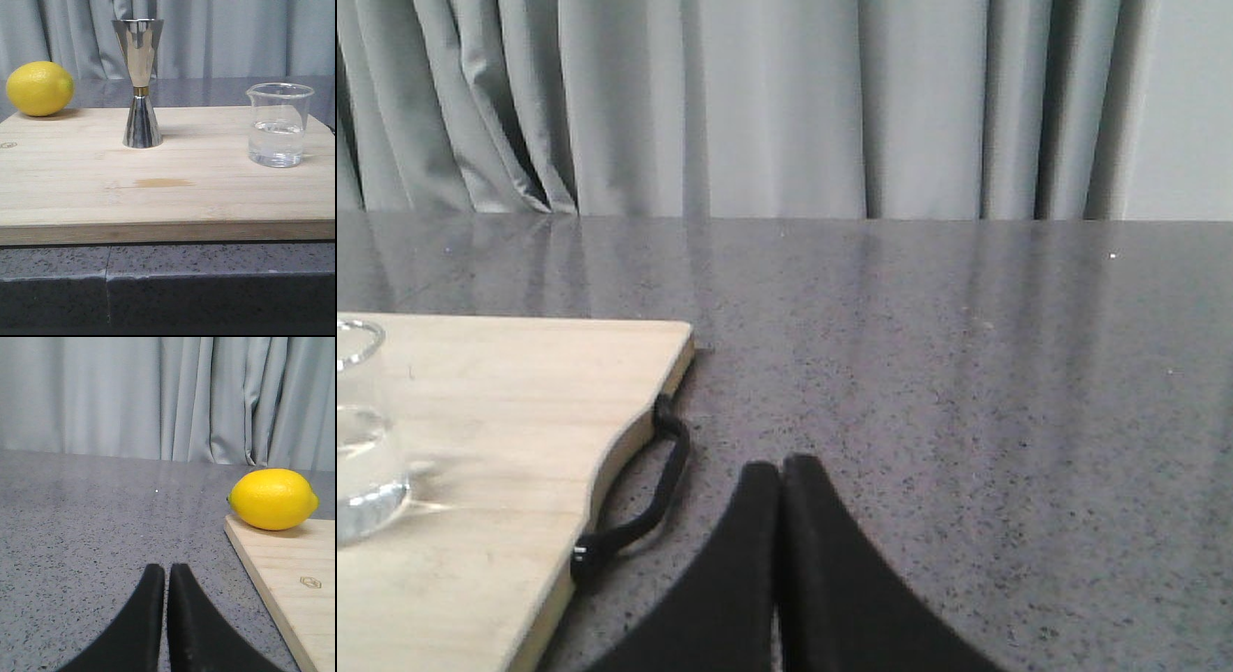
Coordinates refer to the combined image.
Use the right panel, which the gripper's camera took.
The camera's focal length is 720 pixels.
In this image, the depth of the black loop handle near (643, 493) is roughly 29.1 centimetres.
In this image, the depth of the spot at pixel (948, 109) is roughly 66.0 centimetres.
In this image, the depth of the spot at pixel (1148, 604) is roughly 23.3 centimetres.
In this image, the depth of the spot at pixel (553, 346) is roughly 38.5 centimetres.
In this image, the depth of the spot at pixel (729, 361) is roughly 40.9 centimetres.
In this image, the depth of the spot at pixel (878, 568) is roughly 8.2 centimetres.
